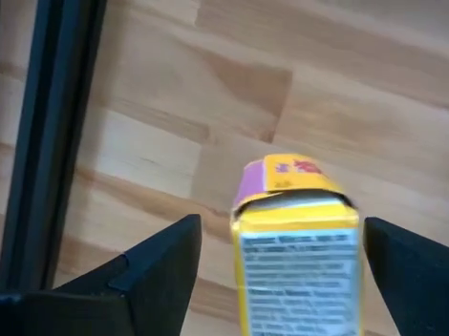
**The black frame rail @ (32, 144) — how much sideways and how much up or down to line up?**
Left 116 millimeters; up 20 millimeters

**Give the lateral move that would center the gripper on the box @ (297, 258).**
Right 2 millimeters

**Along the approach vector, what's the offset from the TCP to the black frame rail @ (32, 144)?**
44 millimeters

